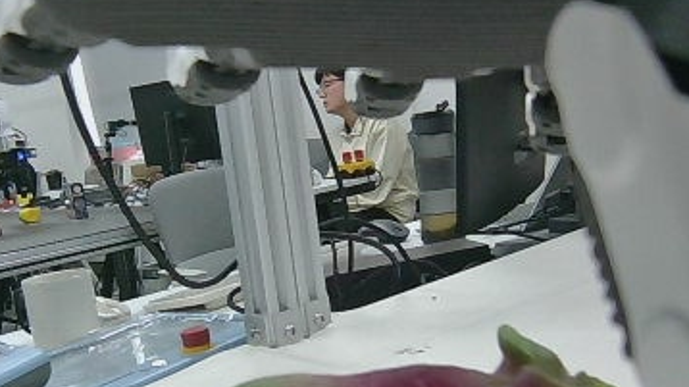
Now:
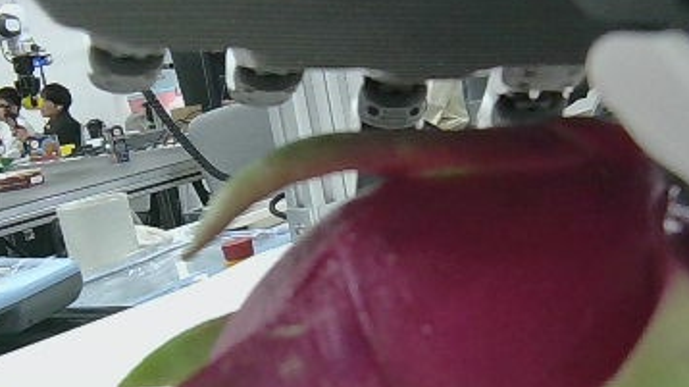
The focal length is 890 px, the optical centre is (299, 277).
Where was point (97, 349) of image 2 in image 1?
out of view
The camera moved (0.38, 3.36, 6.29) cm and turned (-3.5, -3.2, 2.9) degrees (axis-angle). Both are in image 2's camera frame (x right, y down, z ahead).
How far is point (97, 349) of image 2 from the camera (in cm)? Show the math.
Same point in image 1: out of view, so can't triangulate
Depth by eye ≈ 45.3 cm
